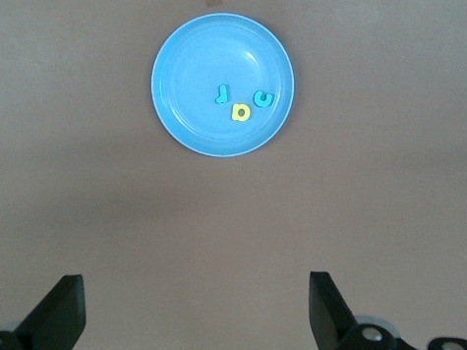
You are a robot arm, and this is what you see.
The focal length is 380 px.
sideways + vertical offset from gripper axis to the blue plate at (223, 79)
[a] 10 millimetres right and 112 millimetres up [b] 10 millimetres right and 112 millimetres down
a
If the hand keeps moving straight where it points, how far until the fingertips are level with the blue plate?
[a] 390 millimetres [b] 218 millimetres [c] 699 millimetres
a
